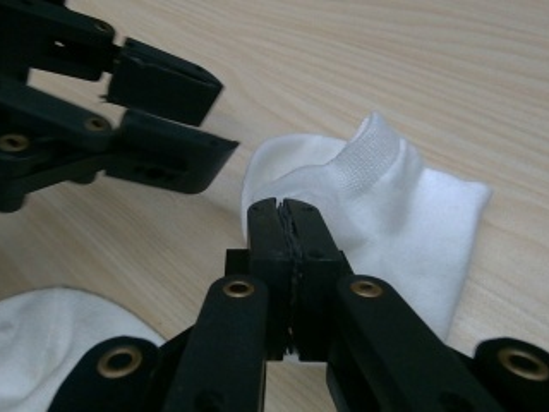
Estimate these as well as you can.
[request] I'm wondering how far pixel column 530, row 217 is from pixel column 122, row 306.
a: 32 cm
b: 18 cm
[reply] b
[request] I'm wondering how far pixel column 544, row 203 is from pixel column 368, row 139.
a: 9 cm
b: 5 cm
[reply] a
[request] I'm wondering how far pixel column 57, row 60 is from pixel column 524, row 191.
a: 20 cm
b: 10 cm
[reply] a
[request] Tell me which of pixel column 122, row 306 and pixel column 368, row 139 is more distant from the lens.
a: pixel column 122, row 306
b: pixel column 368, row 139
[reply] a
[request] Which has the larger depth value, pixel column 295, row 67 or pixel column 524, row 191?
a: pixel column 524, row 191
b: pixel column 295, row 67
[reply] b
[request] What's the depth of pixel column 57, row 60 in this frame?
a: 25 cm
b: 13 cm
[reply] b
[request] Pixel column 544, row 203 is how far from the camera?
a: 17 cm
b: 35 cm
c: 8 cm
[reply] a
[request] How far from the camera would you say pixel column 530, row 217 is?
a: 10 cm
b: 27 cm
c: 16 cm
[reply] c
